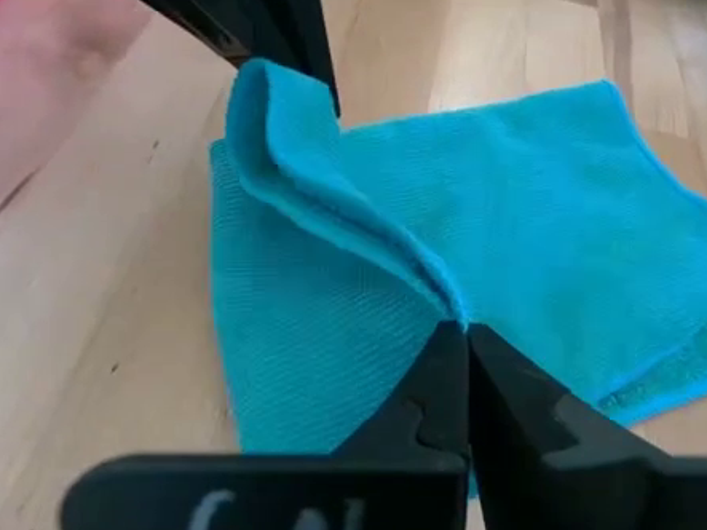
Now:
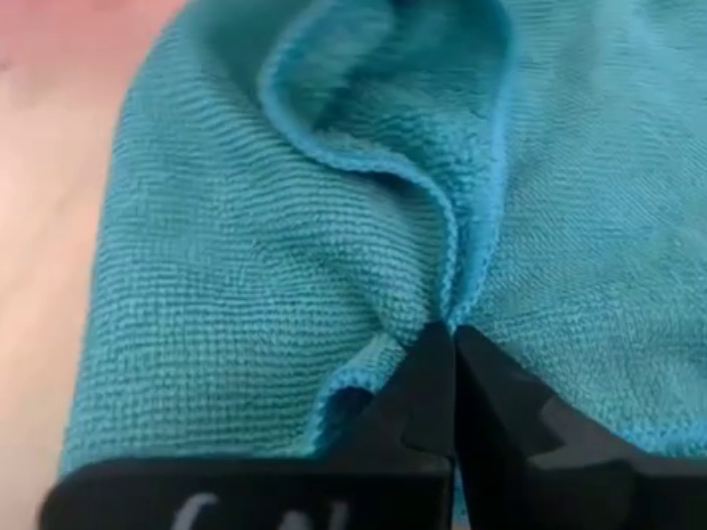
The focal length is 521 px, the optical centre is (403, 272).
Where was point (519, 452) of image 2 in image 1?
on the gripper
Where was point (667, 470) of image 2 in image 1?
on the gripper
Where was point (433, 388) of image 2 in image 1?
on the gripper
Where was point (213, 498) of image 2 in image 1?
on the gripper
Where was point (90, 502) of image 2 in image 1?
on the gripper
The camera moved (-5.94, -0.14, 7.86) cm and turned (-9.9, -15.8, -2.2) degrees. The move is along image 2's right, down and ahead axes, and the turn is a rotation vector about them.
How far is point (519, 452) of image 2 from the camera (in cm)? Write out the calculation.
Same point in image 1: it moves with the camera, so can't triangulate
Depth ~ 6.3 cm
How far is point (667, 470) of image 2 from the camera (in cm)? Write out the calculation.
Same point in image 1: it moves with the camera, so can't triangulate
Depth ~ 3.6 cm
